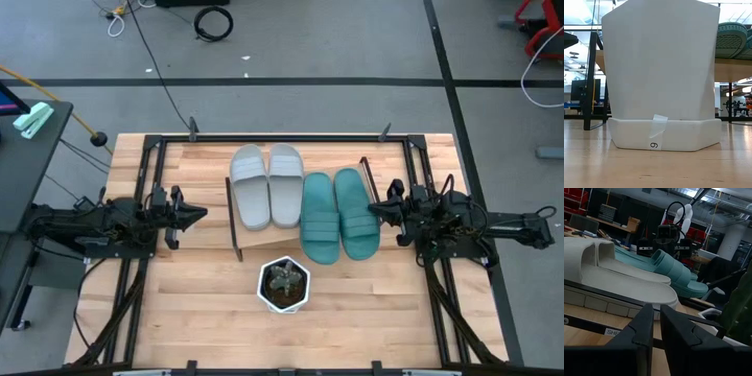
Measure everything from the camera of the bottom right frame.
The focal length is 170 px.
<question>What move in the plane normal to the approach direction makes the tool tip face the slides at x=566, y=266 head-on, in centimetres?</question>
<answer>Correction is 8.6 cm left and 1.3 cm up.</answer>
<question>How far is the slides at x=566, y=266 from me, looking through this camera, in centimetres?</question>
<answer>About 17.2 cm from the camera.</answer>
